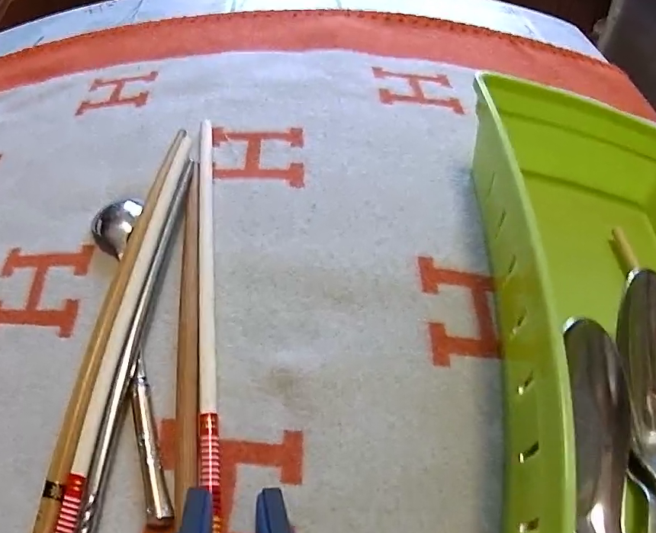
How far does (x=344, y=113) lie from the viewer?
23.4 cm

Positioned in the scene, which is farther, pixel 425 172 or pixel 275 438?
pixel 425 172

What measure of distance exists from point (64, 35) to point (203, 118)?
0.24 meters

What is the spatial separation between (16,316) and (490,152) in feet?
0.65

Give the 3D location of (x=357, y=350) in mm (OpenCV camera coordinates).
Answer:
(10, 27, 153)

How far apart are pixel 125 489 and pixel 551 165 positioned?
226 millimetres

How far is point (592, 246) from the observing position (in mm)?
188

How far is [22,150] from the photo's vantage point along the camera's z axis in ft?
0.74

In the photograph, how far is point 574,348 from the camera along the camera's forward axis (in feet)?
0.41

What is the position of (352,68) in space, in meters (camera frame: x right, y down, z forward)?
(0.019, -0.121, 0.265)

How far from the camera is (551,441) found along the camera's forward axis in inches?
3.88

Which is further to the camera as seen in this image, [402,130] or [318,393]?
[402,130]

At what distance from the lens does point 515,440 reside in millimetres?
127

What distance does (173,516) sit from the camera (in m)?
0.12

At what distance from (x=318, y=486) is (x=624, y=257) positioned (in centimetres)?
16.9

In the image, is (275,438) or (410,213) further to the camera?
(410,213)

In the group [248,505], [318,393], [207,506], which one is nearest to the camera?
[207,506]

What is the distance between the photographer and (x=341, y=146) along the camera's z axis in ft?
0.71

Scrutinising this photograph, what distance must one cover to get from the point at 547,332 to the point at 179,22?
336 millimetres

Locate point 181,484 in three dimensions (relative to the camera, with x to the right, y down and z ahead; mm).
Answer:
(-42, 63, 120)

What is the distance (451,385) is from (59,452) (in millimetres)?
130

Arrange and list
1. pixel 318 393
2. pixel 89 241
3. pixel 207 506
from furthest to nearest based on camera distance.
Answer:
1. pixel 89 241
2. pixel 318 393
3. pixel 207 506

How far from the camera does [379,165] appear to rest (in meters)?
0.21
